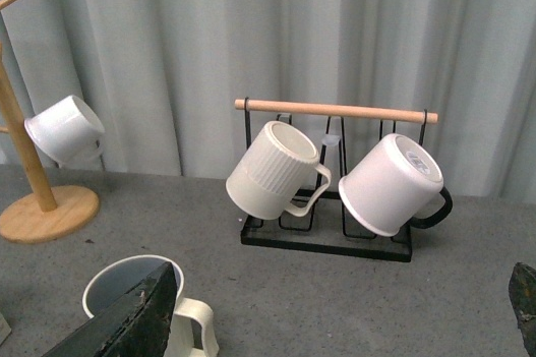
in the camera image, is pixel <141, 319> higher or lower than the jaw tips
lower

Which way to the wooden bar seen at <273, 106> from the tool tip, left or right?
left

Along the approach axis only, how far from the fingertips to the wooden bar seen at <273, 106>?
41.2 centimeters

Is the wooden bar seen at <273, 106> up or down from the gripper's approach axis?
down

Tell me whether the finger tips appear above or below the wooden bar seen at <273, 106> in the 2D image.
below

